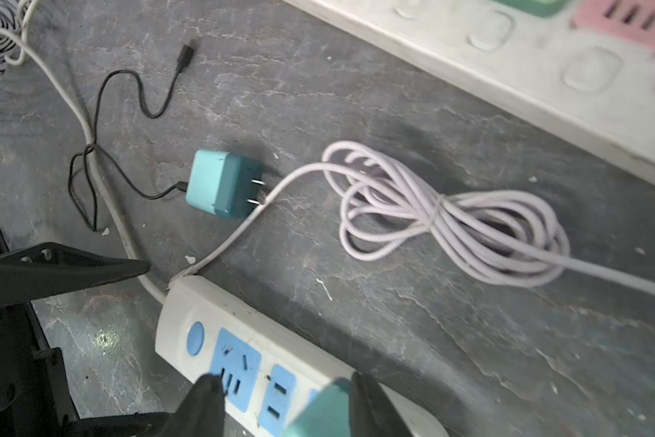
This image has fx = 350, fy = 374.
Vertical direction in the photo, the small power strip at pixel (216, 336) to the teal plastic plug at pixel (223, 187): up.
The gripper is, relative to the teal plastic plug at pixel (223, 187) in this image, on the right.
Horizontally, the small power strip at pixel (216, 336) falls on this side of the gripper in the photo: left
